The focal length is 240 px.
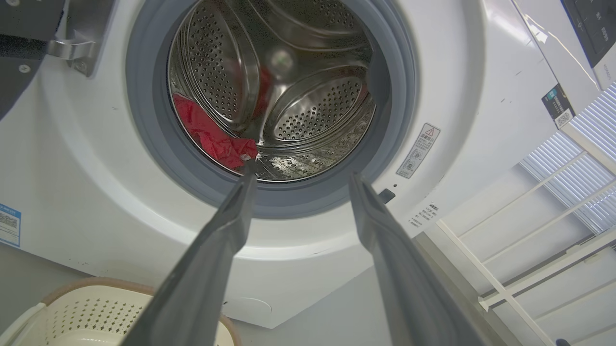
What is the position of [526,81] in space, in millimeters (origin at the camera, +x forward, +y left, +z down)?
(260, -254, -99)

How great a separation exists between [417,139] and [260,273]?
13.70 inches

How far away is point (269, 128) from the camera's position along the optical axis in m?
0.719

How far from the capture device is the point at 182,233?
0.380 meters

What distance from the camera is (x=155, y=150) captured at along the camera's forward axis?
1.012 feet

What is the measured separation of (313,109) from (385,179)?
403mm

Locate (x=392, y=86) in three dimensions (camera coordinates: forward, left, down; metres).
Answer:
(0.274, -0.101, -0.095)

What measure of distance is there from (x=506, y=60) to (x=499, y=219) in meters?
2.577

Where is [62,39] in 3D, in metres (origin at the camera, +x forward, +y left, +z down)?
(0.206, 0.226, -0.120)

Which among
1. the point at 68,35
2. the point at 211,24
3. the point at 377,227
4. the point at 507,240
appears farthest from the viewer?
the point at 507,240

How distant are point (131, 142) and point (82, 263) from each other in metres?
0.281

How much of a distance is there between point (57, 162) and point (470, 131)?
20.53 inches

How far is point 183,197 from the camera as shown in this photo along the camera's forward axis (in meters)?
0.355

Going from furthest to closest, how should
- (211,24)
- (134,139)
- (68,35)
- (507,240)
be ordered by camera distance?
(507,240)
(211,24)
(134,139)
(68,35)

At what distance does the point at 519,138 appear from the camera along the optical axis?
0.300 meters

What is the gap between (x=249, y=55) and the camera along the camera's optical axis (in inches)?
23.58

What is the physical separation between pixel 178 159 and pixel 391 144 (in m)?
0.289

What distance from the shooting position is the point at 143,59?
24.8 cm

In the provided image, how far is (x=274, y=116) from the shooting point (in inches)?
27.39

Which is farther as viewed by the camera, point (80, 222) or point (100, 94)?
point (80, 222)

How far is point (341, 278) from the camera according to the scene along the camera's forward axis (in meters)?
0.460

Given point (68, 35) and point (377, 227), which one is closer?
point (377, 227)

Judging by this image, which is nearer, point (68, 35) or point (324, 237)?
point (68, 35)
